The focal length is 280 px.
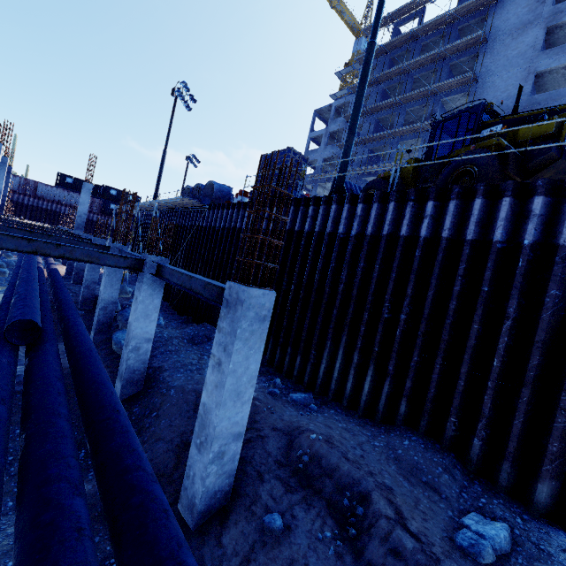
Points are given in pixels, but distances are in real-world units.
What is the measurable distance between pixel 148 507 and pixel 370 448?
4.27 metres

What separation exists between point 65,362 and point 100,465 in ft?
24.8

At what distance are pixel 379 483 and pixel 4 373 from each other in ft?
24.6

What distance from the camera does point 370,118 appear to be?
3744 centimetres

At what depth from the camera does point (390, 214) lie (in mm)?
7617

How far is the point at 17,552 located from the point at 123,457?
4.38 feet

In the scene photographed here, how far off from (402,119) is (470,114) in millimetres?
29479

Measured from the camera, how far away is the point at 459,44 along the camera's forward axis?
29.4 m

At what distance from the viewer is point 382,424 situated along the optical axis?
7.03 m

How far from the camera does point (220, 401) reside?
14.5ft

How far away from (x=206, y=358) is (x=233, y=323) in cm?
694

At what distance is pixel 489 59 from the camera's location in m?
28.3

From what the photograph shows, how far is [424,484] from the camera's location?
5137 mm

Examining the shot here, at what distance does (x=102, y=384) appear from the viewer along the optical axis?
19.7ft

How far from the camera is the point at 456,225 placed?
649cm

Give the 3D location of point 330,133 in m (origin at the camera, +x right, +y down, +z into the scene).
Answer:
(7.46, -23.48, 44.59)

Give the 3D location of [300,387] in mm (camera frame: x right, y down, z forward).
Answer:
(545, 3313, 8945)

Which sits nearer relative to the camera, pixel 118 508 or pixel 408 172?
pixel 118 508

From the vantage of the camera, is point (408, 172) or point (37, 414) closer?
point (37, 414)

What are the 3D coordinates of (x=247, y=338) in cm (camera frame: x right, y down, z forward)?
(-57, 88, 450)

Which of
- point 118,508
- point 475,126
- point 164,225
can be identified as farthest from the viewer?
point 164,225

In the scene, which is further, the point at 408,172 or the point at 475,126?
the point at 408,172

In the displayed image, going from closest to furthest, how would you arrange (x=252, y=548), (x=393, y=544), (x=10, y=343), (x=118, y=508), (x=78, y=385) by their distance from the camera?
(x=118, y=508)
(x=393, y=544)
(x=252, y=548)
(x=78, y=385)
(x=10, y=343)
